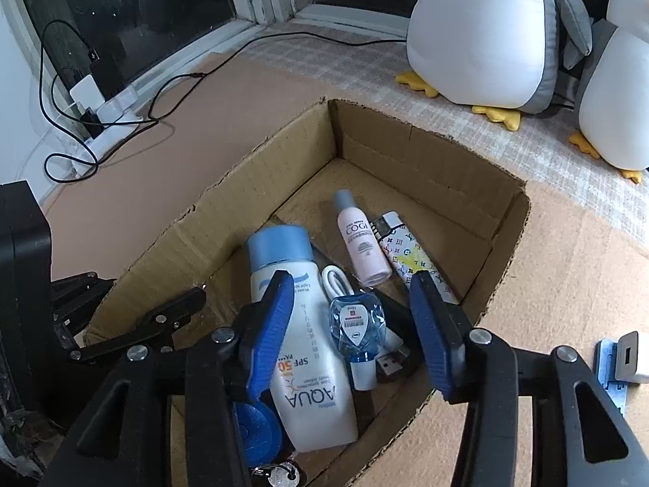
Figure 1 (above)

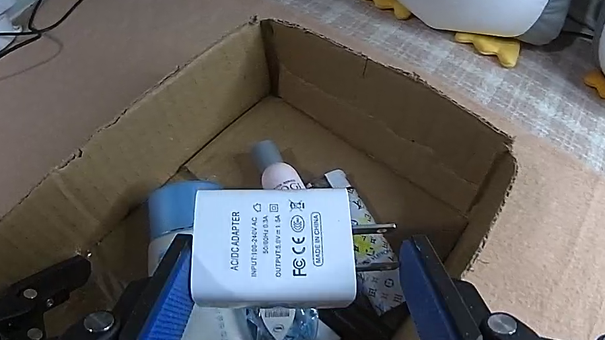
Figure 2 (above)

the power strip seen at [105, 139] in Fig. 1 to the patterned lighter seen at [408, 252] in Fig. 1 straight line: 425 mm
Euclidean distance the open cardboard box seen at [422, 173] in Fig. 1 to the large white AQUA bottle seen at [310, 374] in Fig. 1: 154 mm
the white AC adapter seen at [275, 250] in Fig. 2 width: 45 mm
